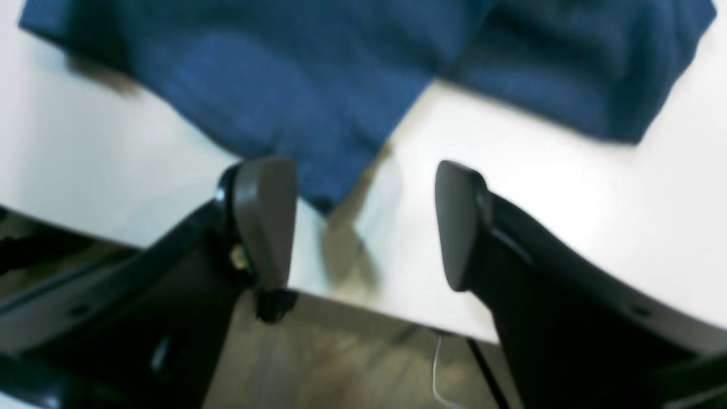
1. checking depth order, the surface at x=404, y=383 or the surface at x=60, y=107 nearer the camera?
In the comparison between the surface at x=404, y=383 and the surface at x=60, y=107, the closer to the camera is the surface at x=60, y=107.
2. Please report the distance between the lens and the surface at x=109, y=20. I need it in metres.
The picture puts the surface at x=109, y=20 at a depth of 0.122m.
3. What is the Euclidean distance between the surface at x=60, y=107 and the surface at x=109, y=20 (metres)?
A straight line from the surface at x=60, y=107 to the surface at x=109, y=20 would be 0.046m long.
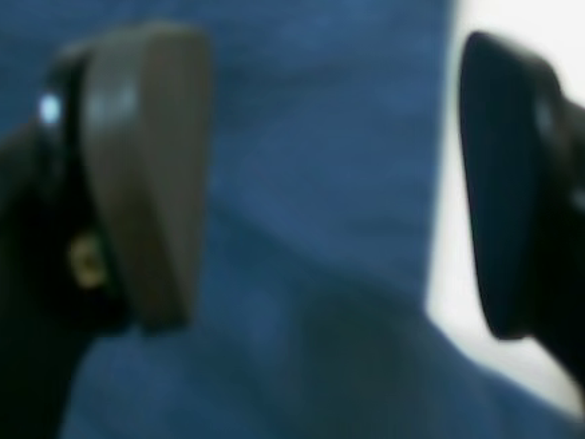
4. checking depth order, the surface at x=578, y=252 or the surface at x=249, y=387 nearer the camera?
In the comparison between the surface at x=578, y=252 and the surface at x=249, y=387, the closer to the camera is the surface at x=578, y=252.
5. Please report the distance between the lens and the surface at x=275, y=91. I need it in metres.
The picture puts the surface at x=275, y=91 at a depth of 0.191m.
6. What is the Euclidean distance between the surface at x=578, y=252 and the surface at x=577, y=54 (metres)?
A straight line from the surface at x=578, y=252 to the surface at x=577, y=54 would be 0.117m long.
